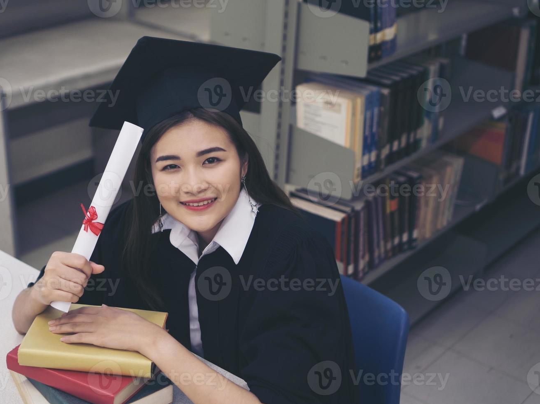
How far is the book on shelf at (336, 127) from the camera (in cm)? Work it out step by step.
Endpoints: (355, 92), (355, 181)
Real span ≈ 30.2 cm
Apparent span = 181 − 92 = 89 px
Focal length ≈ 680 px
Depth = focal length × real span ÷ apparent span = 680 × 30.2 ÷ 89 = 230.7 cm
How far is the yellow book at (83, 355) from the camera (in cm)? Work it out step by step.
Endpoints: (17, 353), (154, 367)
Real span ≈ 24.6 cm
Apparent span = √((154 − 17)² + (367 − 353)²) = 138 px
Depth = focal length × real span ÷ apparent span = 680 × 24.6 ÷ 138 = 121.2 cm
